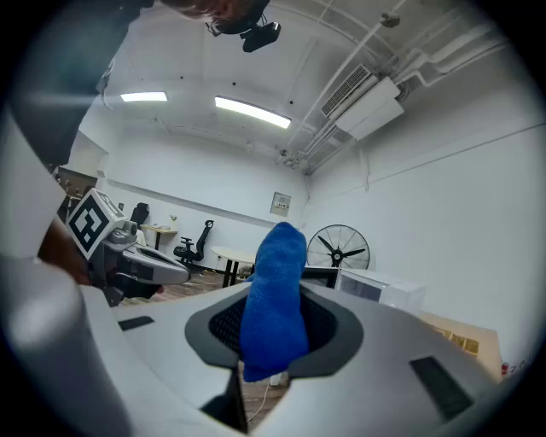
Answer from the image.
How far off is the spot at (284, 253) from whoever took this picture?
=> 95 mm
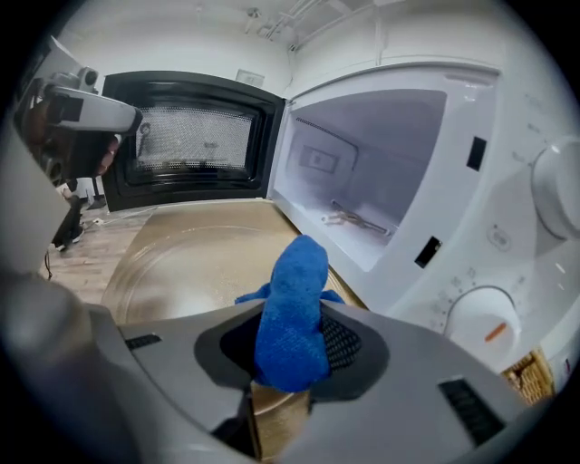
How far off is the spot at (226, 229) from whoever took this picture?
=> 208 mm
